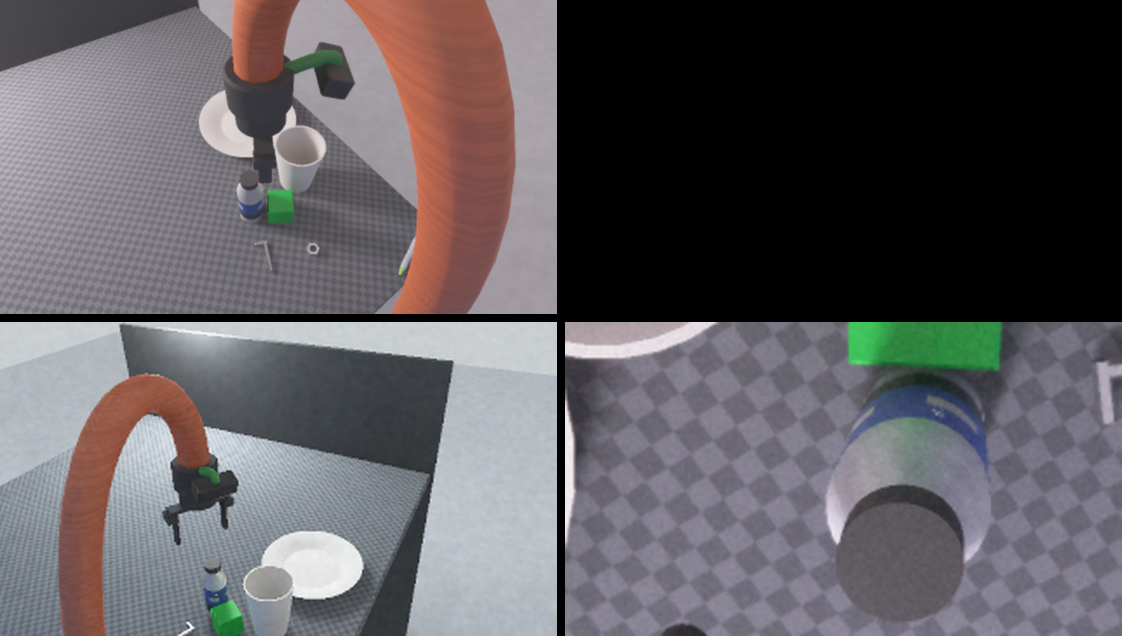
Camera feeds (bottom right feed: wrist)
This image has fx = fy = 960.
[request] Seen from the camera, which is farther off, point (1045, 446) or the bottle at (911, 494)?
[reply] Point (1045, 446).
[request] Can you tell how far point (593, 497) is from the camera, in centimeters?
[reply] 36.2 cm.
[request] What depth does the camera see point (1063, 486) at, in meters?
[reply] 0.339 m.
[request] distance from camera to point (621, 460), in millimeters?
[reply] 356 mm.
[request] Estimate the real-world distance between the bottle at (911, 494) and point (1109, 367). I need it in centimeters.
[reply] 12.5 cm.
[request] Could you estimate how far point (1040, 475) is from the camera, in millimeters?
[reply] 339 mm.
